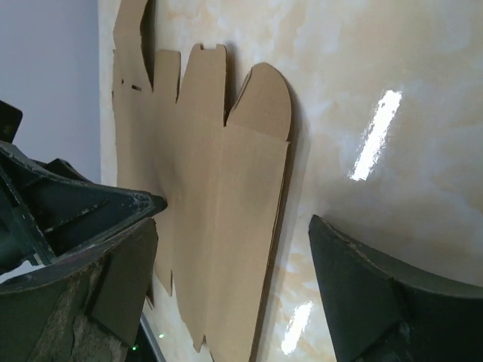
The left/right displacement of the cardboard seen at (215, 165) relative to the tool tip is 14 mm left.
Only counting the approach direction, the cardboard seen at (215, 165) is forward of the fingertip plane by 64 mm.
